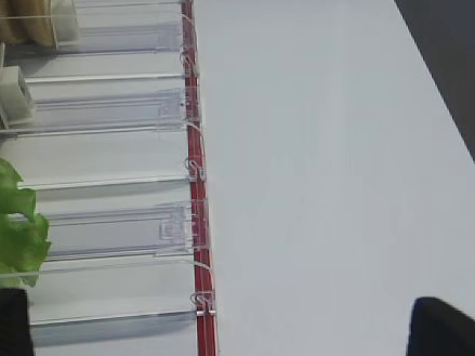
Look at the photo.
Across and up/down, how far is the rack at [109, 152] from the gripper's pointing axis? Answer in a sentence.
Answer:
Move the gripper 8.6 centimetres left and 3.7 centimetres down.
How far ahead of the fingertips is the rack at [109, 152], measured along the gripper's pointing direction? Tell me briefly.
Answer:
The rack: 28.1 centimetres.
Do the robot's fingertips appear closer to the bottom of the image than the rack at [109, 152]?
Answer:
Yes.
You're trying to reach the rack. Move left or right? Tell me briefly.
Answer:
Left, as far as I can tell.
